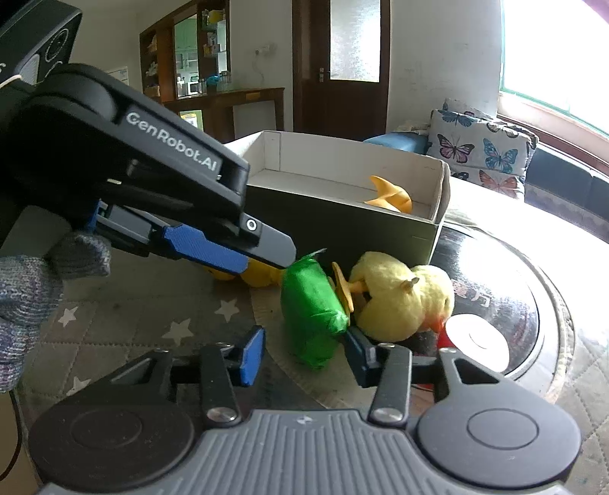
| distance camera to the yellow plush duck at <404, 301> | 0.162 m |
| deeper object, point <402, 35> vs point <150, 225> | point <402, 35> |
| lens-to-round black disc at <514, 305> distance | 0.214 m |
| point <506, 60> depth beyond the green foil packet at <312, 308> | 1.259 m |
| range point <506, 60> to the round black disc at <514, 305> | 2.538 m |
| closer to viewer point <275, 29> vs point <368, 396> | point <368, 396> |
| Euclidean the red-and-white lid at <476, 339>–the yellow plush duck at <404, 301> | 0.059 m |
